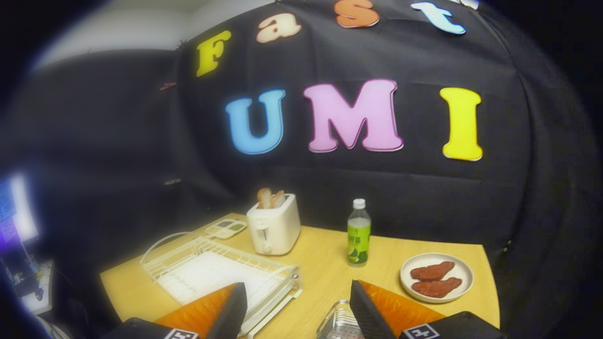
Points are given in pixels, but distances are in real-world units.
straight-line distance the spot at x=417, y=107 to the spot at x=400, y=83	4.4 inches.
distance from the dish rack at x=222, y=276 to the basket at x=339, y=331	13.9 inches.
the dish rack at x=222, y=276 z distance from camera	18.6 inches.
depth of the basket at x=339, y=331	10.4 inches.
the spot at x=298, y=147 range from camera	31.7 inches.
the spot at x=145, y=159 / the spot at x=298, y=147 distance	32.0 inches.
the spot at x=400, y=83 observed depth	24.6 inches.
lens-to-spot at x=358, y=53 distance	26.0 inches.
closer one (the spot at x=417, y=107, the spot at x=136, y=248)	The spot at x=417, y=107.
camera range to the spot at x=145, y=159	35.3 inches.
